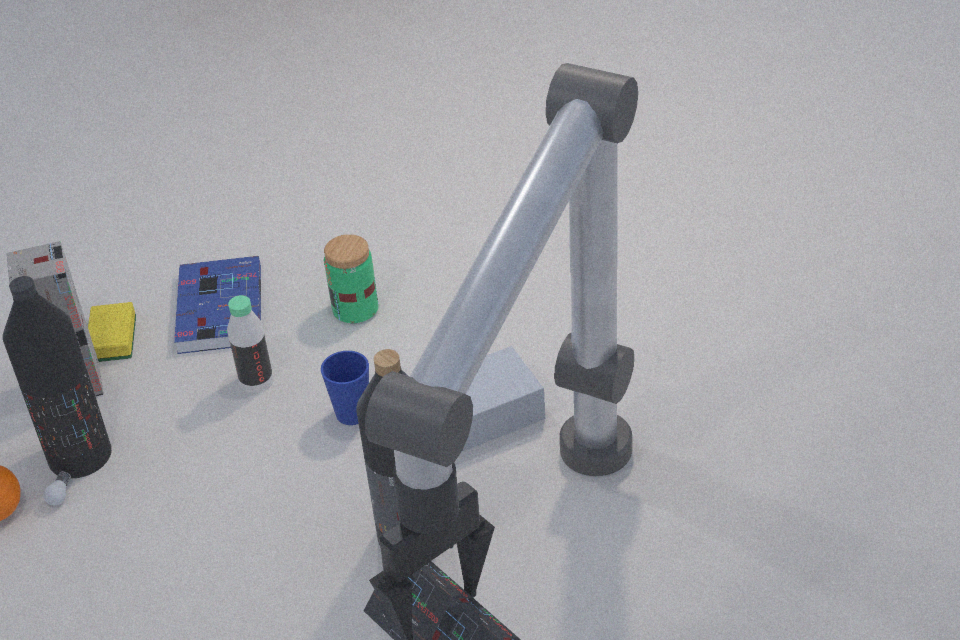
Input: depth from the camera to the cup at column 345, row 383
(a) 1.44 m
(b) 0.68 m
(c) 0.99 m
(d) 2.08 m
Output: d
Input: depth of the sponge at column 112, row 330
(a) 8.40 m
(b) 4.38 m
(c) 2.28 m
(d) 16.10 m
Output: c
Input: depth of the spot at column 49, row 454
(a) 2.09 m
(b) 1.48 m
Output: a
